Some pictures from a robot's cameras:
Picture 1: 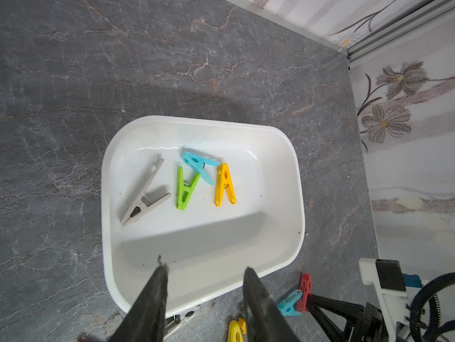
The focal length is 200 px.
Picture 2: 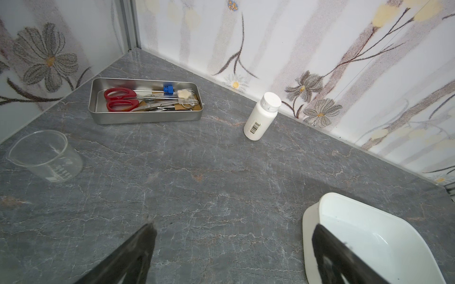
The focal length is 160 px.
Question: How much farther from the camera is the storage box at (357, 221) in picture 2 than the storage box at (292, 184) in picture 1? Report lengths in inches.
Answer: 3.0 in

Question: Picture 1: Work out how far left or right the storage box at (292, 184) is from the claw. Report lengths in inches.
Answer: right by 4.8 in

